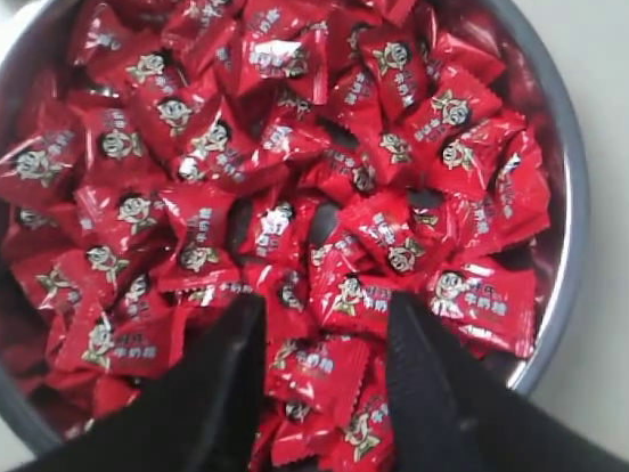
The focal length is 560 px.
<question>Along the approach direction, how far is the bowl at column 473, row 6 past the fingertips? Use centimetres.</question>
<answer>13.4 centimetres.</answer>
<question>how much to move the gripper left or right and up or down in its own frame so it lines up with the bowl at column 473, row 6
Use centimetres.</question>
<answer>5.9 centimetres to the right, 5.9 centimetres up.</answer>
